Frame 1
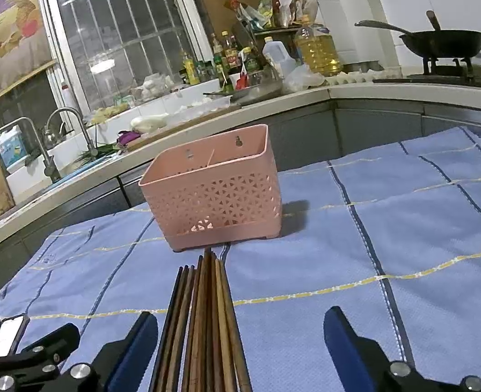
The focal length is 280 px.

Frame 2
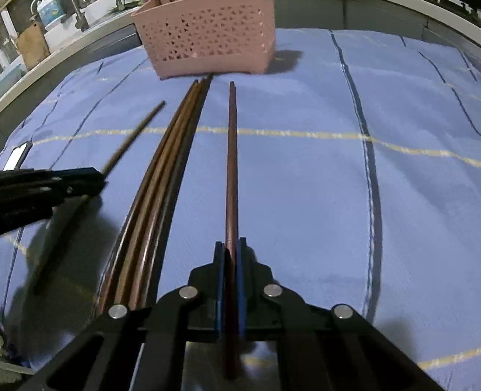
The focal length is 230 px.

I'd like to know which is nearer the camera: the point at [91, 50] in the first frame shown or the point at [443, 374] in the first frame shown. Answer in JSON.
{"estimate": "point at [443, 374] in the first frame shown"}
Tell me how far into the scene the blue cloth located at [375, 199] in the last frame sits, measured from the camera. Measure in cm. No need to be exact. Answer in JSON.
{"estimate_cm": 13}
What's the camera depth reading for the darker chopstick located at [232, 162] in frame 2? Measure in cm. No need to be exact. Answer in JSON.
{"estimate_cm": 16}
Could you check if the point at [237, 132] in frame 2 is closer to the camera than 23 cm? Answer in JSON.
{"estimate": true}
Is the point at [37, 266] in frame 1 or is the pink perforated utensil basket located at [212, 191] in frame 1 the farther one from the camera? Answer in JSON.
{"estimate": "point at [37, 266] in frame 1"}
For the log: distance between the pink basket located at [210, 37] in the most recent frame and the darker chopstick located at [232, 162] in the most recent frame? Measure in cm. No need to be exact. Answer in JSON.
{"estimate_cm": 16}
